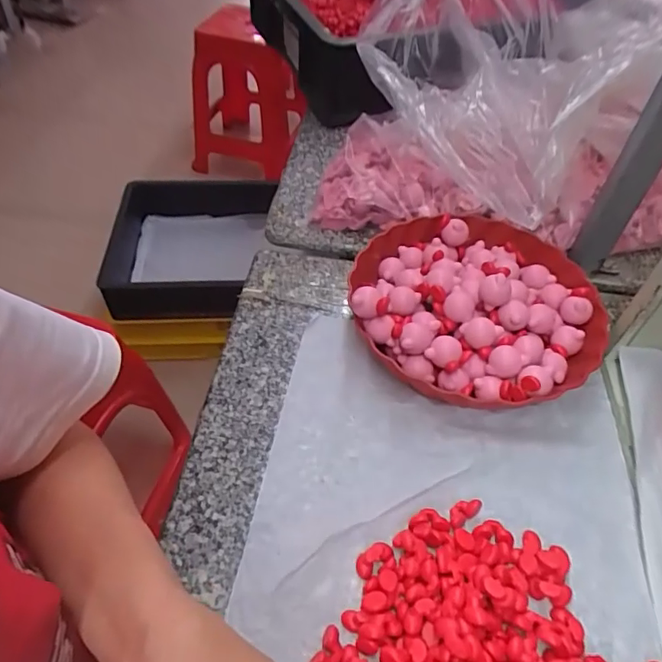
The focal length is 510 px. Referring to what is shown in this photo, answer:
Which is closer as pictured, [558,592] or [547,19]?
[558,592]

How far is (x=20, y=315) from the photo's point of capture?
0.890 ft

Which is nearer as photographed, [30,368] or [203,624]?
[203,624]

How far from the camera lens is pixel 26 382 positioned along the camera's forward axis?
11.27 inches

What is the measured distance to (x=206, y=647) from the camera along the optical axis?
226 mm

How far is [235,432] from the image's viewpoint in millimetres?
455

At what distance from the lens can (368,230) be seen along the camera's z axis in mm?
620

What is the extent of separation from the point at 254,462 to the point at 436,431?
16.1 centimetres

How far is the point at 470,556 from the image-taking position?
381 mm

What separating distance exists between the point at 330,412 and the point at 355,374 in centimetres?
5.0

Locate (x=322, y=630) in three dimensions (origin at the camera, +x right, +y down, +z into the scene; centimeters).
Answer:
(-0.6, 20.7, 35.6)

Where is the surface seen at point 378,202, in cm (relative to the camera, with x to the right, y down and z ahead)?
(5.6, -15.1, 60.8)

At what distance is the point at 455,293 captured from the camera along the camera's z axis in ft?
1.630

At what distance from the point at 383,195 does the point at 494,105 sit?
14.9 cm

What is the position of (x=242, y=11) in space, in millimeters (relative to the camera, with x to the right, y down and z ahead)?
(-299, -1081, 1743)

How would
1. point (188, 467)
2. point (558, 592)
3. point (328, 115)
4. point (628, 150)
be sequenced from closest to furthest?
point (558, 592), point (188, 467), point (628, 150), point (328, 115)

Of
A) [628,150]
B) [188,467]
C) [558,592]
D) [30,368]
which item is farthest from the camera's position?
[628,150]

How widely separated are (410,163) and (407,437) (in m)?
0.347

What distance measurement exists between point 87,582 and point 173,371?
49.24 inches

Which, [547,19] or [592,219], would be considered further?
[547,19]

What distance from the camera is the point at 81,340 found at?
1.023ft

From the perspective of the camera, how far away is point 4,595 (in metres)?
0.220

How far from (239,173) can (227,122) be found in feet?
1.735
